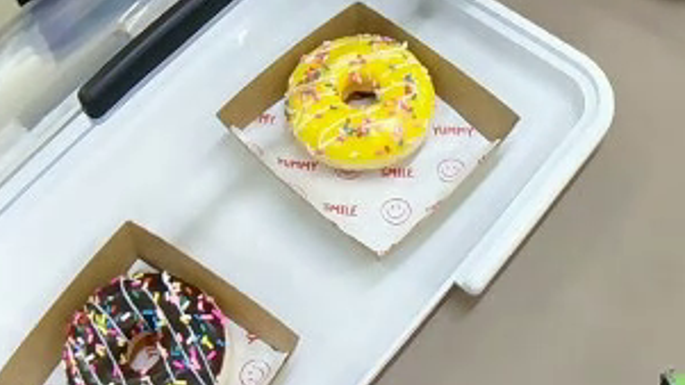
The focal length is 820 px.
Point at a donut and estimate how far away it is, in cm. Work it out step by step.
Pixel: (360, 94)
Endpoints: (287, 102), (433, 102)
Size in pixels = 433 - 287 = 146 px
Actual size: about 9.0 cm
Distance from the camera = focal length * actual size / size in pixels = 820 * 9.0 / 146 = 50.5 cm
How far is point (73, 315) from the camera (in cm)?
43.6
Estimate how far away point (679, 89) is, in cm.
55.5
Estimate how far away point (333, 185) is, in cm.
50.3
